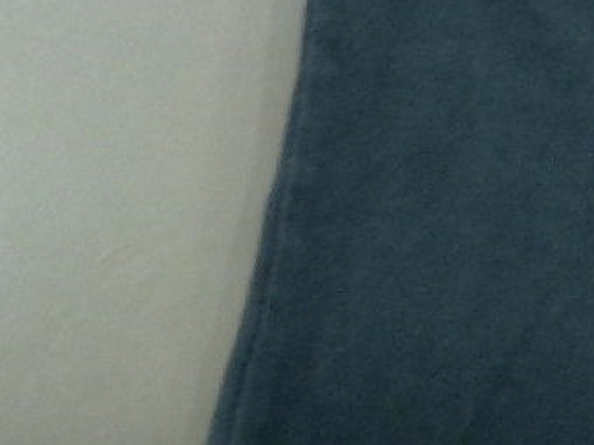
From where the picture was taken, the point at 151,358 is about 18.3 centimetres away.
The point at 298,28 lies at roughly 21.2 centimetres from the camera.
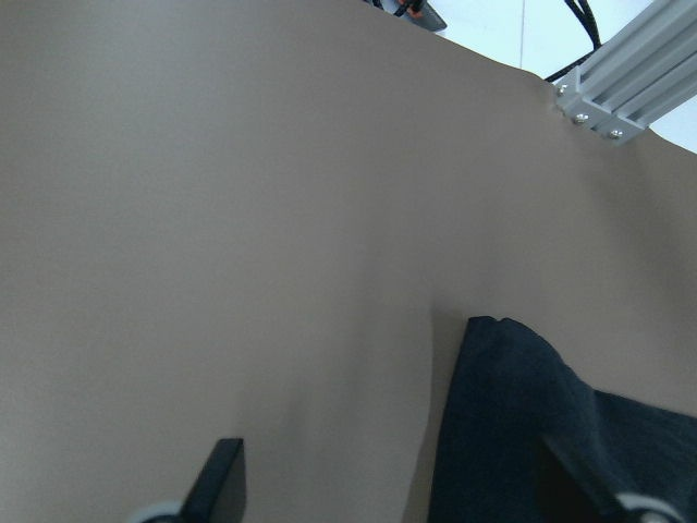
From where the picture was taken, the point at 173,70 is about 27.7 centimetres away.
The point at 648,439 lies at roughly 30.8 centimetres from the camera.
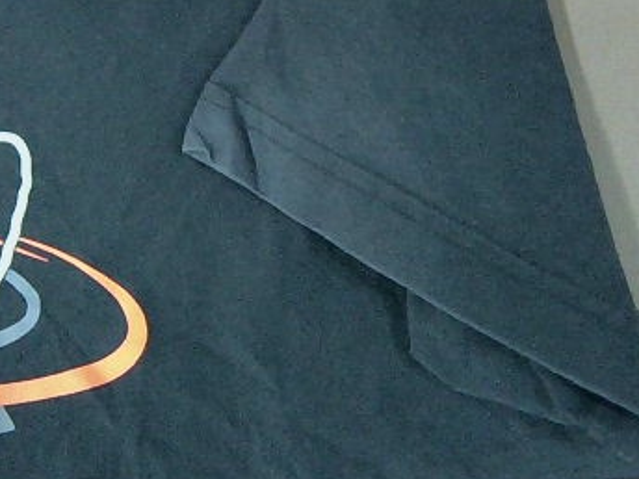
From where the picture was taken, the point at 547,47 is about 25.6 centimetres away.
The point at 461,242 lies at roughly 24.8 centimetres from the camera.
